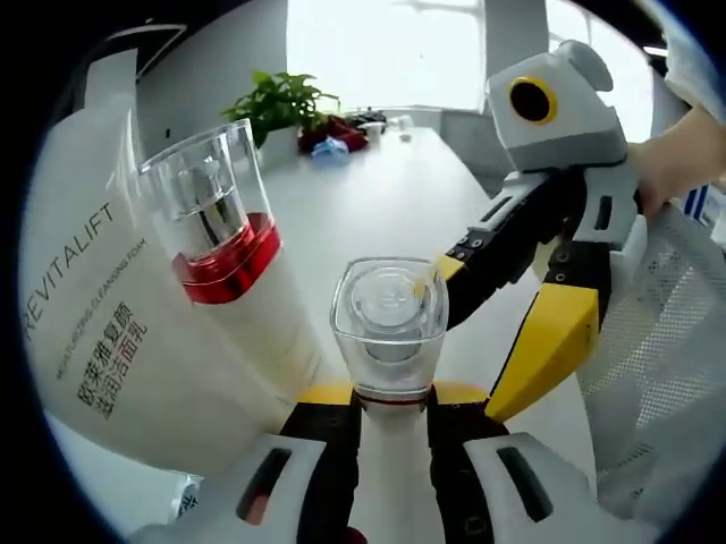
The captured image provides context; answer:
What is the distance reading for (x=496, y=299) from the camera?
0.22m

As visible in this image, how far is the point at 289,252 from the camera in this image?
0.950 ft

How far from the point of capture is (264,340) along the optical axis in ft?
0.25

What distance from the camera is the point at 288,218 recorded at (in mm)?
365

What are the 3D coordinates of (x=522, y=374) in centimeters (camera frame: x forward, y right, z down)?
(6.2, 4.2, 3.0)

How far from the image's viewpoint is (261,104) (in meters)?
0.55

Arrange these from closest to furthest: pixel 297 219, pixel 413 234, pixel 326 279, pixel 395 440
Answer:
pixel 395 440 < pixel 326 279 < pixel 413 234 < pixel 297 219

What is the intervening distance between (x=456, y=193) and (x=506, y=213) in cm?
35.0

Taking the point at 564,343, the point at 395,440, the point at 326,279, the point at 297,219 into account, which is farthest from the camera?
the point at 297,219

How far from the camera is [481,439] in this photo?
0.200 feet

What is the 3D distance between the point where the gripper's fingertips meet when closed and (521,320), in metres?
0.15

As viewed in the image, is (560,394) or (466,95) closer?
(560,394)

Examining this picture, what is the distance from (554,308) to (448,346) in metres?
0.13

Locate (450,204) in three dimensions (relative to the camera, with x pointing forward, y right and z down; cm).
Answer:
(38.3, 10.9, -12.6)

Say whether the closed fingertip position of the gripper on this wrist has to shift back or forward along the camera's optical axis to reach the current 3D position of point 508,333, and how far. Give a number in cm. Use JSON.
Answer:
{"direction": "forward", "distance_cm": 6.4}

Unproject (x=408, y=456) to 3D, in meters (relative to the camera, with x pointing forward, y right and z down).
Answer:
(0.121, 0.014, 0.112)

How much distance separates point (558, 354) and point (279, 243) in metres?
0.10

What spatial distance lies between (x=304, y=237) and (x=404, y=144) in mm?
716

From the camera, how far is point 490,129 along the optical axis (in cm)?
102.9

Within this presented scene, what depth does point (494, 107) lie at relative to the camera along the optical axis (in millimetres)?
102

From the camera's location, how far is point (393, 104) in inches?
64.67

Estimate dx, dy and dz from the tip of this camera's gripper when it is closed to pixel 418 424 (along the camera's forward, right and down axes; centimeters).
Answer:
(1.3, 2.3, 4.6)

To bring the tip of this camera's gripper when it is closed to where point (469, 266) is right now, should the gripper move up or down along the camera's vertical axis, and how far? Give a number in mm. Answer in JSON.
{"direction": "up", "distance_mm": 56}

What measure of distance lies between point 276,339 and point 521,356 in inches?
3.36

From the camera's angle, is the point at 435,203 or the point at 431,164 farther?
the point at 431,164

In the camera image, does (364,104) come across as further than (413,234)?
Yes

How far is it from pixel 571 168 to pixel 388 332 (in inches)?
5.10
